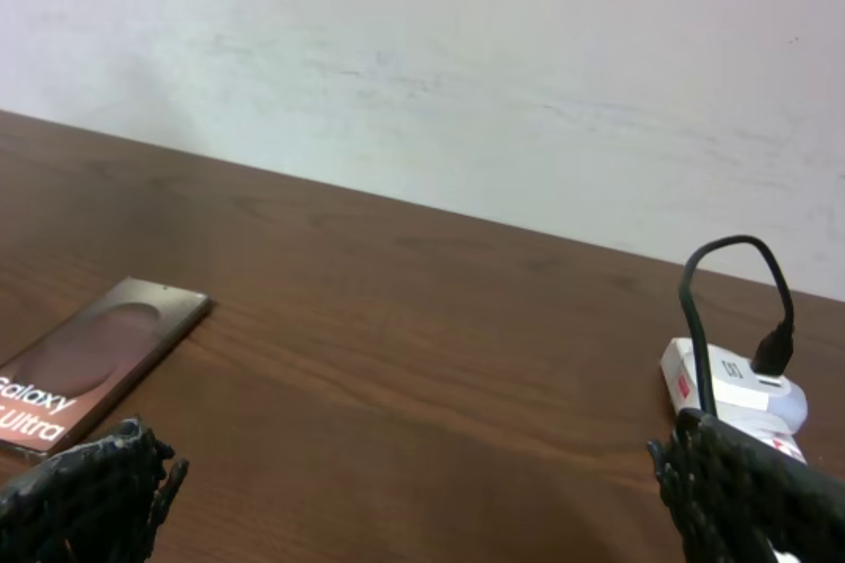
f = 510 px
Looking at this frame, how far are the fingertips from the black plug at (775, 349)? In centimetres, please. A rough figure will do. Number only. 32
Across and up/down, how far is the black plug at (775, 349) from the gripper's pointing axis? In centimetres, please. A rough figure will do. 23 right, then 10 down
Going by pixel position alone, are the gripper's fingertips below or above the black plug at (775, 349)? below
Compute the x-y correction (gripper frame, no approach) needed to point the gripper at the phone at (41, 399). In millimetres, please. 202 left, then 107 down
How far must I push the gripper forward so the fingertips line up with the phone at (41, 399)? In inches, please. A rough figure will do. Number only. 6
